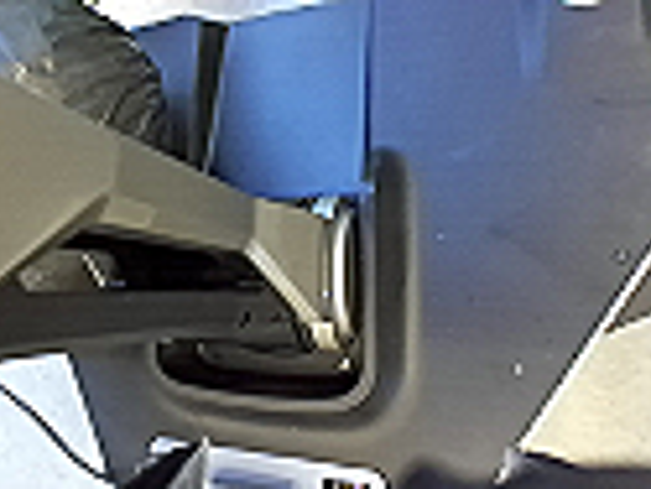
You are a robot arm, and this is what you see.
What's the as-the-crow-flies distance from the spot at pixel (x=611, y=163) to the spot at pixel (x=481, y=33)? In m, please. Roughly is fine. 0.14
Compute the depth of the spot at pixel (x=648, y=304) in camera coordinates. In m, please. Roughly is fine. 0.37
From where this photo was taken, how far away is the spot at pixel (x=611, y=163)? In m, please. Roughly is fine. 0.35
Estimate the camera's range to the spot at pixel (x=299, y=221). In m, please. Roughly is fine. 0.32
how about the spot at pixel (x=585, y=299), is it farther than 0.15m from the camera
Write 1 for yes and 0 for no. 1
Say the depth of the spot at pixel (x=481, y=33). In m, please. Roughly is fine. 0.39
